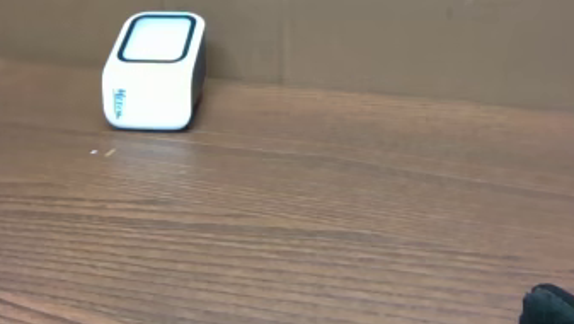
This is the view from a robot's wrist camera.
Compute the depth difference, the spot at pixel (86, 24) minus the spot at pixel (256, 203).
About 23.6 cm.
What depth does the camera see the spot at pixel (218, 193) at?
I'd estimate 45.3 cm.
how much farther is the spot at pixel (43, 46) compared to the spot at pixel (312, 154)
My estimate is 20.4 cm.
